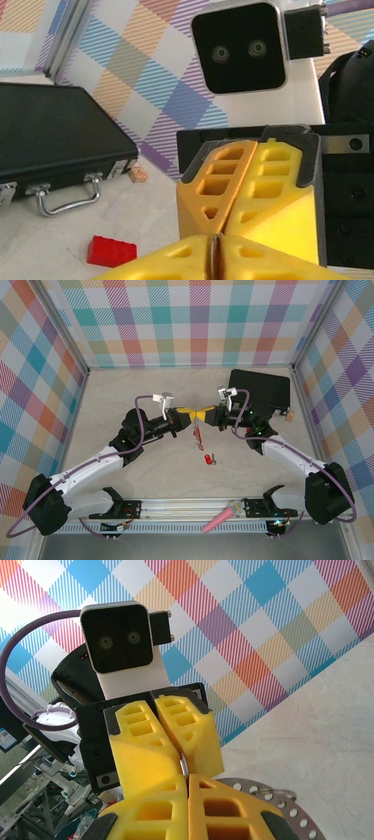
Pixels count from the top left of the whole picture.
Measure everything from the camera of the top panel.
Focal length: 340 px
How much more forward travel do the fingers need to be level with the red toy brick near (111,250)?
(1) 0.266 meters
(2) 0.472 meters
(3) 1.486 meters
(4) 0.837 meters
1
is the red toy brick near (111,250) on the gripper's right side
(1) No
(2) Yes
1
